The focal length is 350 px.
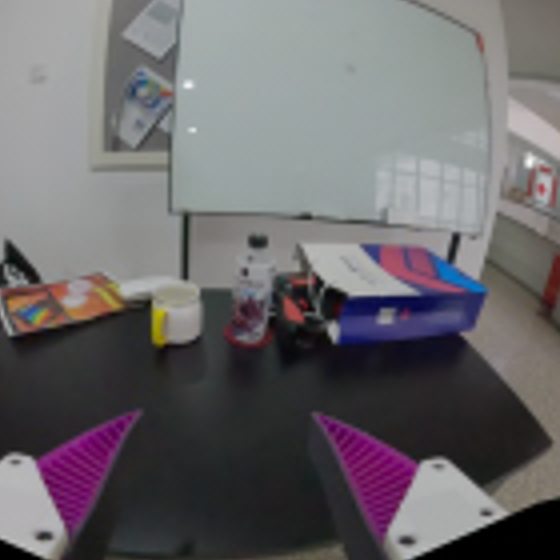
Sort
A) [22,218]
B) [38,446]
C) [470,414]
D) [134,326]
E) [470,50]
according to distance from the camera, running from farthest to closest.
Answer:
[22,218] → [470,50] → [134,326] → [470,414] → [38,446]

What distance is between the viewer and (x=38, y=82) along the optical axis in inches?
40.08

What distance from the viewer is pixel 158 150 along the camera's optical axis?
4.170 ft

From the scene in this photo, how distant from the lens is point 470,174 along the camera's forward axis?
1.17m

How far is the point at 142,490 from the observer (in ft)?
1.02

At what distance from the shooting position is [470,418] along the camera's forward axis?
48.6 cm

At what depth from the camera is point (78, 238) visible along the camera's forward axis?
52.92 inches

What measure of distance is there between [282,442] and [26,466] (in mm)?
380

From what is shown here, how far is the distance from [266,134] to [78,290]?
0.67 m

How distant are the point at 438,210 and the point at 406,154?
0.793ft

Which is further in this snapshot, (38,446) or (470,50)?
(470,50)

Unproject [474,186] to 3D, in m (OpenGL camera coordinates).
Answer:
(0.777, 0.364, -1.184)

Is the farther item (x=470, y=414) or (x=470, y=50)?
(x=470, y=50)

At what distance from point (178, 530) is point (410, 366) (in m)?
0.49

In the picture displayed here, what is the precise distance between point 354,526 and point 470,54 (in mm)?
1573

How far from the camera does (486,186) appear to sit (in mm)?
1200

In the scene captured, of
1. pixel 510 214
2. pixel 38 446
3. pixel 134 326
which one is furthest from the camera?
pixel 510 214

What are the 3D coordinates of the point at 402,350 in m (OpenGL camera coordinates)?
(0.247, -0.136, -0.660)

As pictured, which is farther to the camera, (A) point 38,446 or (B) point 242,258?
(B) point 242,258

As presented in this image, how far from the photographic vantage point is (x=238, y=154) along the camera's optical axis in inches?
37.97

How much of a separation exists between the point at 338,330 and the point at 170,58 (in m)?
1.19

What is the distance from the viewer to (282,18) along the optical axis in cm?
86.1

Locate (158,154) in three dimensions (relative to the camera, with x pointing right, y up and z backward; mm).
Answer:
(-473, 510, -1277)
